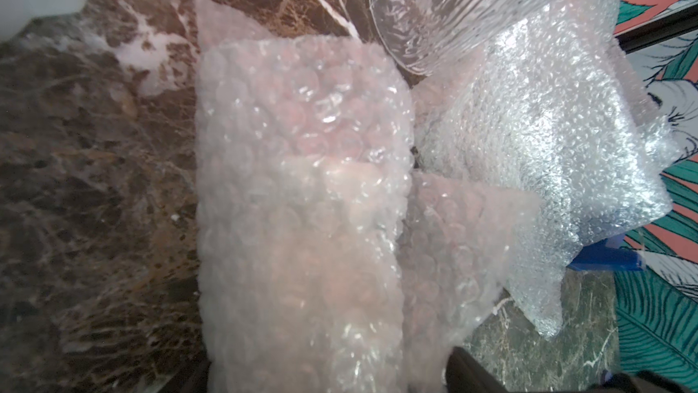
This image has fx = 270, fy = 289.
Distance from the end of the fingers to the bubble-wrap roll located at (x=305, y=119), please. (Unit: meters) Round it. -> About 0.08 m
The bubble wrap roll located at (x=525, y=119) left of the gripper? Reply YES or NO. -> NO
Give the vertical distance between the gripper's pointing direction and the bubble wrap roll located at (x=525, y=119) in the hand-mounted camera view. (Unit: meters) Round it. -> Up 0.04 m
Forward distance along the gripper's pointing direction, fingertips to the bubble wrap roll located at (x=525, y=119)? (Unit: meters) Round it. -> About 0.22 m
